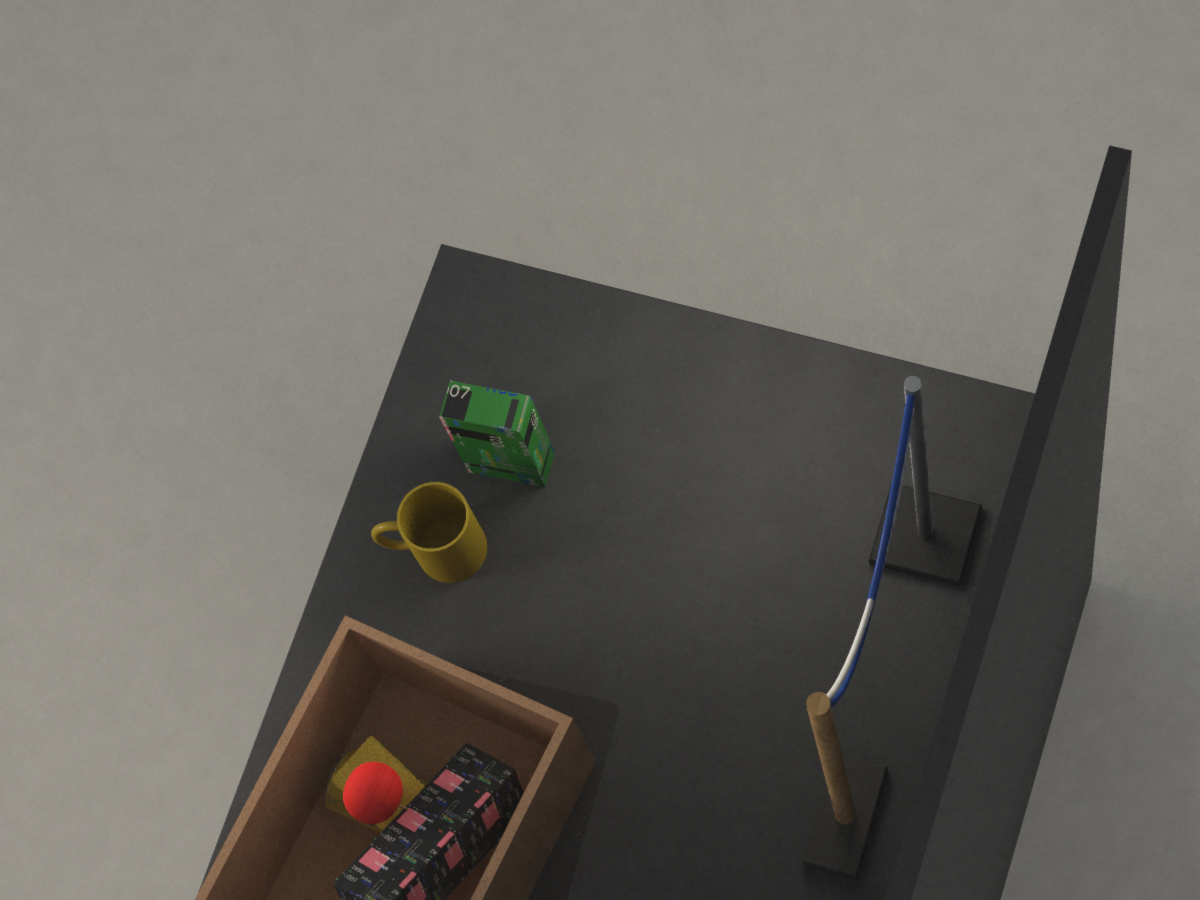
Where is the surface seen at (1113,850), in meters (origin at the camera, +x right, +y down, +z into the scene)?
(0.632, 0.493, 3.377)

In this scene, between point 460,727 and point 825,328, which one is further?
point 825,328

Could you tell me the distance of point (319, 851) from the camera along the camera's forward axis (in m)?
2.863

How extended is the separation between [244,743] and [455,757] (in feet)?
2.891

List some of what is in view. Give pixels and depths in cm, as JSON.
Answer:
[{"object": "mug", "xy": [437, 532], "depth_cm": 296.9}]

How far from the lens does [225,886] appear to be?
8.943 feet

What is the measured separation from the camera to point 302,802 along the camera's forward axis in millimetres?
2841

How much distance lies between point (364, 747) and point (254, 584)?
0.899m

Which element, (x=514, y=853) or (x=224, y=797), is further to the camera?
(x=224, y=797)

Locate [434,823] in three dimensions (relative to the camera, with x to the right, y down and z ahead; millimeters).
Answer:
(-163, 369, 2708)

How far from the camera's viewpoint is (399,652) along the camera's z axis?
108.61 inches

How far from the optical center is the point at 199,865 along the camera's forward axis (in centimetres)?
353.2

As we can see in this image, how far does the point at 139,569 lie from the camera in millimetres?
3687

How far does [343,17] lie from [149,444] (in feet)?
2.262

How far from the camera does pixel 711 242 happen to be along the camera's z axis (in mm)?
3739

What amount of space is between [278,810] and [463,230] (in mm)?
1223

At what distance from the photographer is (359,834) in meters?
2.863

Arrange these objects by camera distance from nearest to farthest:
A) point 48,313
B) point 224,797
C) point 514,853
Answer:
1. point 514,853
2. point 224,797
3. point 48,313
